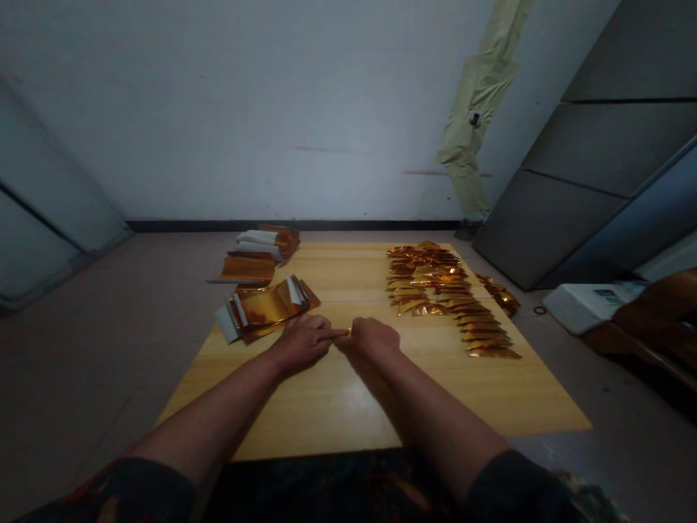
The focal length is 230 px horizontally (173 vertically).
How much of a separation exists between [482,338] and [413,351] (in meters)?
0.14

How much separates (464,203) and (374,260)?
147.6 centimetres

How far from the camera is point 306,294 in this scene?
0.49m

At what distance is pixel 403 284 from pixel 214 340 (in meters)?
0.41

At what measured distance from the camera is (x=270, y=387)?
1.121 feet

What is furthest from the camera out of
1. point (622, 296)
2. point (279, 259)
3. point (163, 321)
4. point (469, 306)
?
point (163, 321)

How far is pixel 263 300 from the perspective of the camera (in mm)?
483

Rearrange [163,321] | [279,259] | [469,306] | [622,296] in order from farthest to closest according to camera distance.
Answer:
[163,321]
[622,296]
[279,259]
[469,306]

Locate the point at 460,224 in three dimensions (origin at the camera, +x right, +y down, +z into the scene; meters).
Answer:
(0.856, -0.375, 1.662)

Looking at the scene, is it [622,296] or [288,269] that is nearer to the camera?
[288,269]

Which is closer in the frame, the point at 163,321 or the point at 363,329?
the point at 363,329

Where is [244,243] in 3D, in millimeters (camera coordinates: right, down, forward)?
(-255, -62, 592)

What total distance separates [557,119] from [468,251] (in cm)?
97.2

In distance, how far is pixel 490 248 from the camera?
1384 mm

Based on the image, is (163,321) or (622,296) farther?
(163,321)

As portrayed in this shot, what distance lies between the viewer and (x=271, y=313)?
0.46 meters

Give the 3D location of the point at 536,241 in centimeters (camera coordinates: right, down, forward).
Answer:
(97.6, -14.1, 109.7)

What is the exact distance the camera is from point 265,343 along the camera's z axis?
0.43 meters

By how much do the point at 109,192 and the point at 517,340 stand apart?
2.45m

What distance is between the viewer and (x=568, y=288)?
103.2cm

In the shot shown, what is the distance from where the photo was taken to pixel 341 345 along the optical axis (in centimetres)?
39.5

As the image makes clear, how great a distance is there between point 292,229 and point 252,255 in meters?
0.14

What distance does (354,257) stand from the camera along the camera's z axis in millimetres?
659
